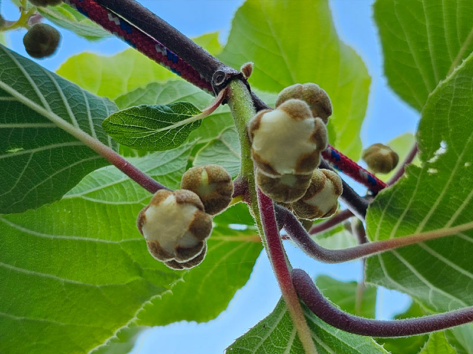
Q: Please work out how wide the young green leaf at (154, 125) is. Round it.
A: 1 centimetre
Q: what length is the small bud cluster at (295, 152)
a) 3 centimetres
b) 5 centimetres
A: a)
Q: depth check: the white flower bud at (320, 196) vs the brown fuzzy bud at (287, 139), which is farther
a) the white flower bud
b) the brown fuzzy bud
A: a)
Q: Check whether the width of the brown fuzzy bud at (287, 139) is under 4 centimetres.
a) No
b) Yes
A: b)
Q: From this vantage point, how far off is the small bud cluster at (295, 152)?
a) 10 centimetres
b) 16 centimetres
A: b)
